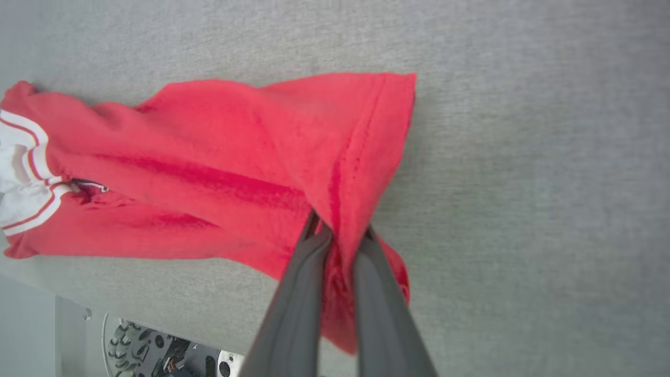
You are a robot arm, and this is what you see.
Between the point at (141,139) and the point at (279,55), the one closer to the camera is the point at (279,55).
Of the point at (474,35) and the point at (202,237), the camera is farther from the point at (202,237).
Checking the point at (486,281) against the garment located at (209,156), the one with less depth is the point at (486,281).
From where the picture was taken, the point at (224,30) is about 17.3 centimeters away.
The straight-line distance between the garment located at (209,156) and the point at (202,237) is 5.8 centimeters.
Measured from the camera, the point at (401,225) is 13.9 centimeters away.
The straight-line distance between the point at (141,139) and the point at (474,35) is 22.8 centimeters.
